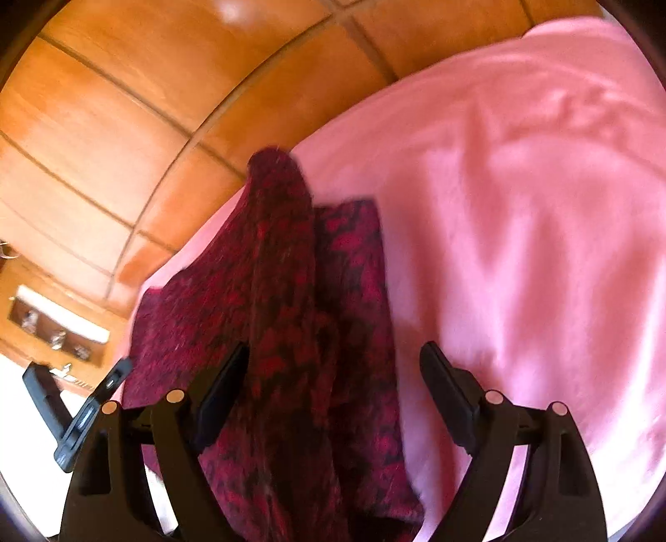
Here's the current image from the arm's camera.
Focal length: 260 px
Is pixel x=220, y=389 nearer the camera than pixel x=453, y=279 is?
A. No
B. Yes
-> B. Yes
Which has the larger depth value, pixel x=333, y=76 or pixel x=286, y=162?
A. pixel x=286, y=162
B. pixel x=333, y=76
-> B. pixel x=333, y=76
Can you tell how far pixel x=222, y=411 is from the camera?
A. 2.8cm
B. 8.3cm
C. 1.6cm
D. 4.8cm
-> B. 8.3cm
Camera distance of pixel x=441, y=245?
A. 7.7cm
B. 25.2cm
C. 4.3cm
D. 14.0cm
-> D. 14.0cm
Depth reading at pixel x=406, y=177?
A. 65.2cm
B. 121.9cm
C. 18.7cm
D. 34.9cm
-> C. 18.7cm
